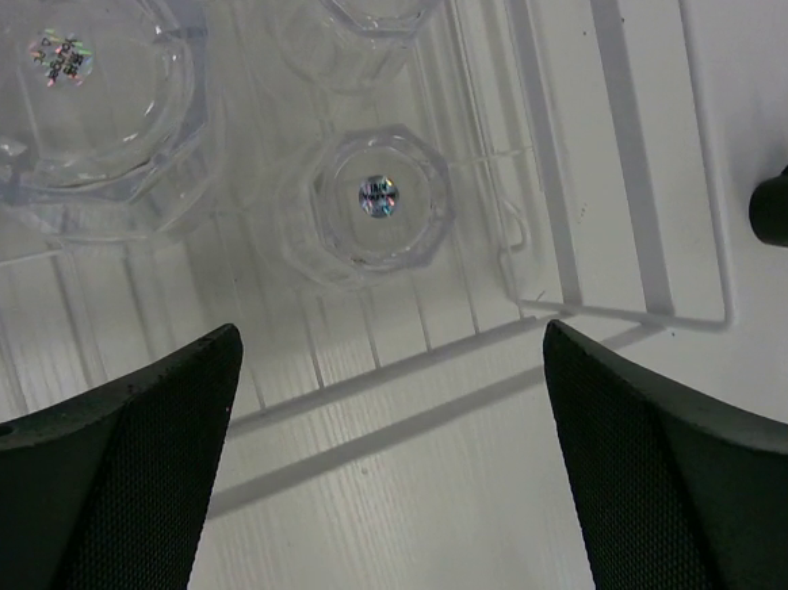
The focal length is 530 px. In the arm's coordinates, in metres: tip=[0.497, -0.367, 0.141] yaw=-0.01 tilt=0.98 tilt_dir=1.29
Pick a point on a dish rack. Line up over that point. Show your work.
Dish rack: pixel (543, 79)
Spot straight below the gripper: (298, 316)
Offset right in the image ≈ 0.146 m
Offset up in the image ≈ 0.139 m
Image right, in the arm's axes = (cos(yaw), sin(yaw)) = (cos(-0.01), sin(-0.01)) = (1.000, -0.010)
Image up, in the arm's axes = (-sin(yaw), cos(yaw)) = (0.010, 1.000)
Move = offset right * image right + offset up * image up = 0.146 * (1.000, -0.010) + 0.139 * (0.010, 1.000) = (0.147, 0.138) m
New position = tip + move = (0.497, -0.367) + (0.147, 0.138) = (0.644, -0.229) m
Length of the move = sqrt(0.147^2 + 0.138^2) = 0.202 m
Lined up before the move (within 0.02 m)? 0.202 >= 0.02, so no
